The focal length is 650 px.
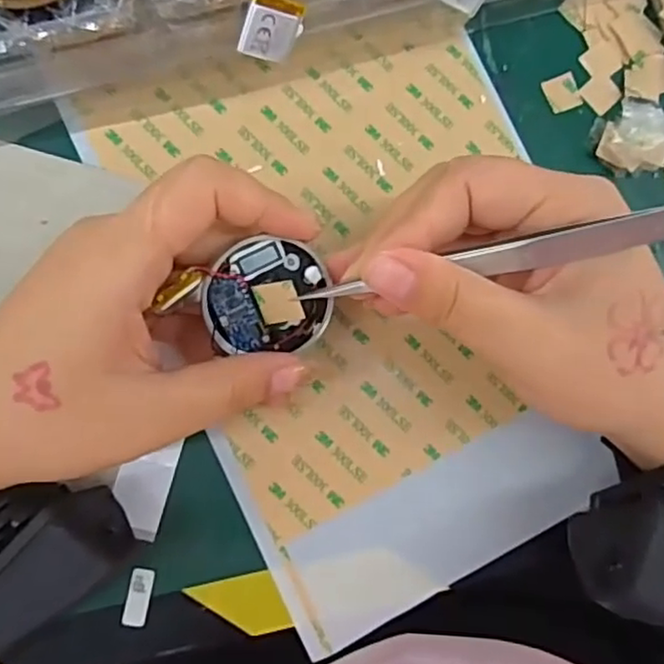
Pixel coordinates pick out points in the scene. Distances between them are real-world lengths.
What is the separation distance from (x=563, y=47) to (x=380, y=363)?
0.536ft

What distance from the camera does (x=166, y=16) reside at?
215mm

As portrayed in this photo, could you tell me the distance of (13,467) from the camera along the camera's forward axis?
19.6cm

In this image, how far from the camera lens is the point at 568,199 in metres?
0.180

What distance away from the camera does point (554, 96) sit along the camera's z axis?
27.3 centimetres

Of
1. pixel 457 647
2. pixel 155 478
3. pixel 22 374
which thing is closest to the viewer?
pixel 22 374

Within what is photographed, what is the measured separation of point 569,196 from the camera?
0.180 m

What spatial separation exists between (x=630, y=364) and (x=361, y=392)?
10.8 cm

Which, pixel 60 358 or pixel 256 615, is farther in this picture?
pixel 256 615

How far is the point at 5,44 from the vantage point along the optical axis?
0.215 m

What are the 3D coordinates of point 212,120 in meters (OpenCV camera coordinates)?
(-0.049, -0.088, 0.260)

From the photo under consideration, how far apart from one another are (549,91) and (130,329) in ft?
0.670

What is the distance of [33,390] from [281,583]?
12.4 cm

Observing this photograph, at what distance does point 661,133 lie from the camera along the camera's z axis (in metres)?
0.264

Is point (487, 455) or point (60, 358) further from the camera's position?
point (487, 455)

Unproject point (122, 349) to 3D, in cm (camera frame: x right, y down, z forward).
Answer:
(-6.1, 0.4, 19.4)

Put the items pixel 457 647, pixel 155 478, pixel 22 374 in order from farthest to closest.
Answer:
pixel 457 647 → pixel 155 478 → pixel 22 374

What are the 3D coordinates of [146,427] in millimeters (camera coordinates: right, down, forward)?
(-54, 27, 196)

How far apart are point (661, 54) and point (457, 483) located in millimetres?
210

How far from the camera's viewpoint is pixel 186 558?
25.6cm

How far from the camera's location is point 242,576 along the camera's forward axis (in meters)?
0.258
